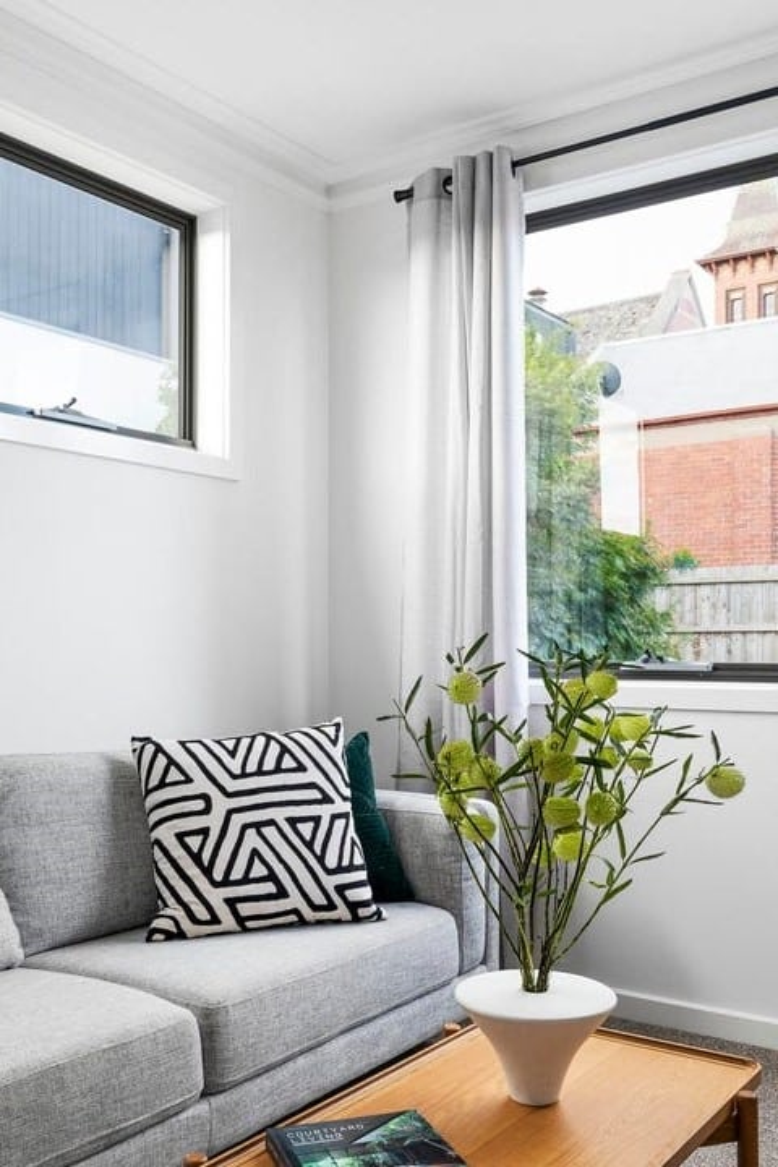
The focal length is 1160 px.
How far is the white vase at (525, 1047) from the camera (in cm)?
168.5
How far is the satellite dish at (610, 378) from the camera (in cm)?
354.1
